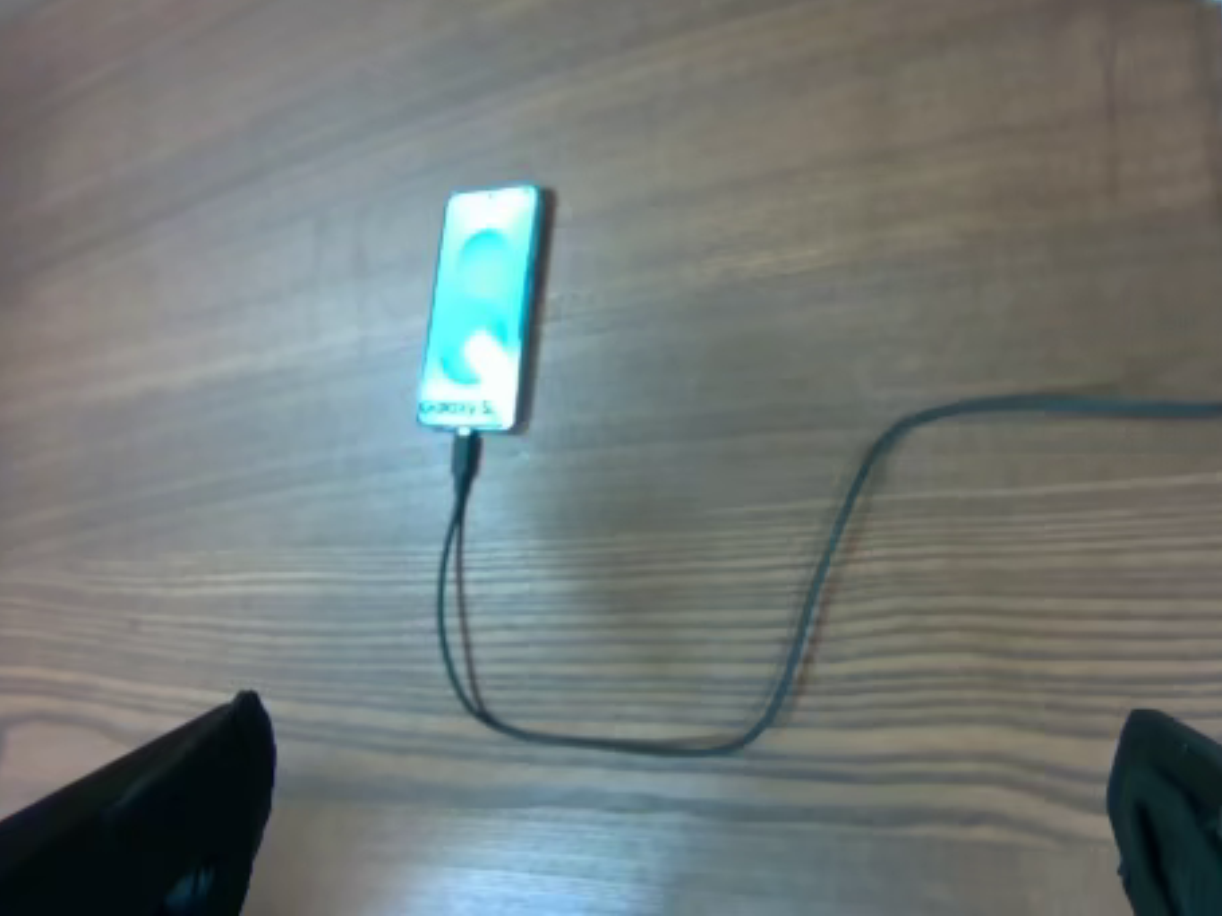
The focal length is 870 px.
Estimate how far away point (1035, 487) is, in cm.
38.1
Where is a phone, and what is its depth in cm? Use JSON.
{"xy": [495, 218], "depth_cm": 51.6}
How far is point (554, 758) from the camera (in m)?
0.45
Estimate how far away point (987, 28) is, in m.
0.42
